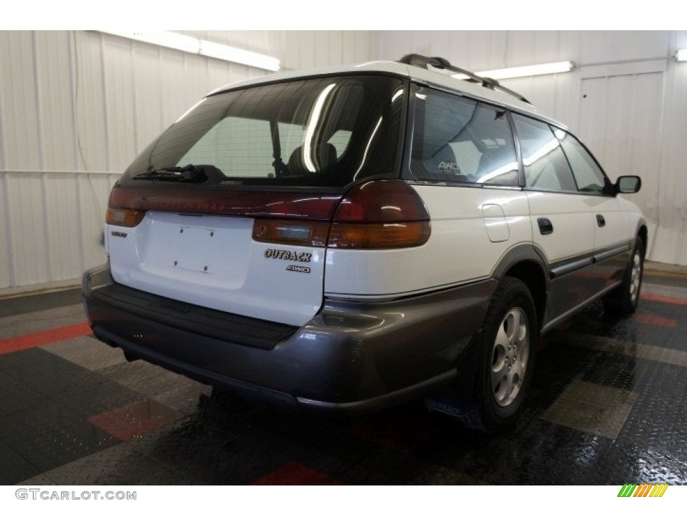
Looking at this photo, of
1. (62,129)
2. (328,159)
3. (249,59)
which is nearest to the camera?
(328,159)

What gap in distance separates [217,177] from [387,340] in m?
0.94

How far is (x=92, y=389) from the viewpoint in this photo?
2.84 meters

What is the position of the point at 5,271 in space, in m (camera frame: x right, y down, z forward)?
(-3.85, 0.16, 5.63)

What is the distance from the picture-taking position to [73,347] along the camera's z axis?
360 centimetres

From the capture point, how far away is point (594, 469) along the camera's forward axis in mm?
2055

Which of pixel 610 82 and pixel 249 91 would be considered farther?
pixel 610 82

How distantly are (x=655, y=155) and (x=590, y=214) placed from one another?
217 inches

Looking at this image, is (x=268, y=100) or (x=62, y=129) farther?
(x=62, y=129)

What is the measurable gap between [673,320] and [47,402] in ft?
16.2

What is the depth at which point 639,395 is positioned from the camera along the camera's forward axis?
283cm

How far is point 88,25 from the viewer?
19.2 feet

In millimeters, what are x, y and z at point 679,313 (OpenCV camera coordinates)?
(3247, 541, 4781)

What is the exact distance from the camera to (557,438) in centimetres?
230

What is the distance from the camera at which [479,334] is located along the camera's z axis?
6.61 ft

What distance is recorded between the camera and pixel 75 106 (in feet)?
19.7

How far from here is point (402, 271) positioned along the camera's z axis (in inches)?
64.9

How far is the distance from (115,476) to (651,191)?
8.32 m

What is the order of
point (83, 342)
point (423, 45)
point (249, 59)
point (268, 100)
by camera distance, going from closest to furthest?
1. point (268, 100)
2. point (83, 342)
3. point (249, 59)
4. point (423, 45)

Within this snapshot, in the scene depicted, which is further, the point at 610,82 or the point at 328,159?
the point at 610,82

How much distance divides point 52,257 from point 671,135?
28.8 ft

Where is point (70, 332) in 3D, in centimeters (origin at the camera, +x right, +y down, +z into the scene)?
(-219, 61, 397)

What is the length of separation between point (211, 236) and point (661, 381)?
111 inches
